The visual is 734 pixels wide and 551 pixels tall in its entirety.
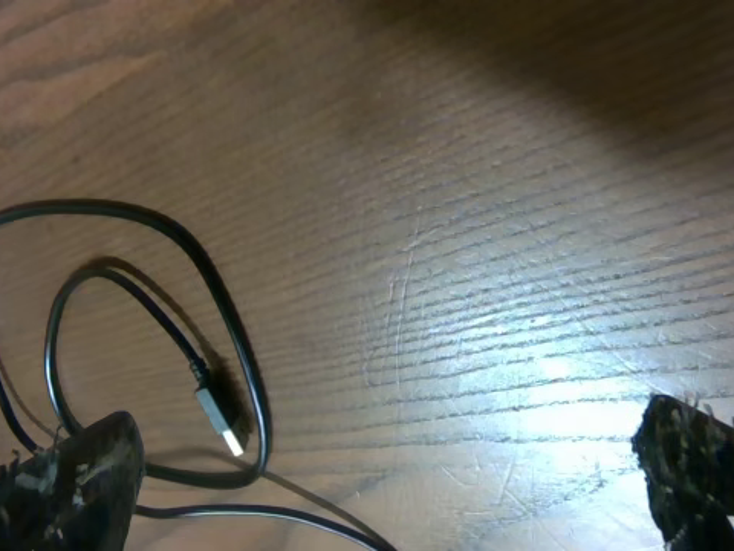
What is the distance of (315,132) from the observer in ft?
0.54

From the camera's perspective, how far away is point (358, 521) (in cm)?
21.8

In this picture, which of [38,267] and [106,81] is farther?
[38,267]

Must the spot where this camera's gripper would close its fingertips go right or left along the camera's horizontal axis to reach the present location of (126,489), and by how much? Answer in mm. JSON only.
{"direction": "left", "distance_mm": 47}

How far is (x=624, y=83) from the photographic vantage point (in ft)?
0.43

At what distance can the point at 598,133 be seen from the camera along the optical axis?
13.7 centimetres

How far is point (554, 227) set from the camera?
0.15 metres

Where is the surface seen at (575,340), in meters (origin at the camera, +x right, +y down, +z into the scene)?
(0.068, 0.021, 0.159)

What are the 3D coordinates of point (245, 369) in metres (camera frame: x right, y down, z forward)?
(-0.049, 0.038, 0.203)

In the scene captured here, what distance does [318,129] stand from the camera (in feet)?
0.54

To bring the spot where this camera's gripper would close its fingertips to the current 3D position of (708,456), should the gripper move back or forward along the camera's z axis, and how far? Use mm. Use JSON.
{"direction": "back", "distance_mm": 23}

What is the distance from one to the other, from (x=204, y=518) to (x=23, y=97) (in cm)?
20.9

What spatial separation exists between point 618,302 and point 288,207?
11.3 cm

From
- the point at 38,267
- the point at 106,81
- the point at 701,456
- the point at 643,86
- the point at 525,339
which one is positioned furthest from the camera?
the point at 38,267

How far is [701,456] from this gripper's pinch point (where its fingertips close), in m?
0.05

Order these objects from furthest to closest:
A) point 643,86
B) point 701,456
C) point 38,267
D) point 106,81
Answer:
point 38,267
point 106,81
point 643,86
point 701,456

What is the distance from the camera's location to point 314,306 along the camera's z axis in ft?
0.62

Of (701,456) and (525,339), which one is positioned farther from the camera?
(525,339)

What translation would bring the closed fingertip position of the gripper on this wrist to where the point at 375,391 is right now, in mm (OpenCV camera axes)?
(2, 10, 97)

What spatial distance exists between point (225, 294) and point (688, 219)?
6.35 inches

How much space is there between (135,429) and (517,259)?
0.12 meters

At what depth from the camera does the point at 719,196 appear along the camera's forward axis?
0.13m

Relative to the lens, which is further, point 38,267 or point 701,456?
point 38,267

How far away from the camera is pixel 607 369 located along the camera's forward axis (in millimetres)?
159

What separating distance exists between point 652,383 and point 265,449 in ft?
0.51

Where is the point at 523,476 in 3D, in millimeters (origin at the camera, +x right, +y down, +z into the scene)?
(58, 75, 183)

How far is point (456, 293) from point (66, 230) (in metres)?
0.17
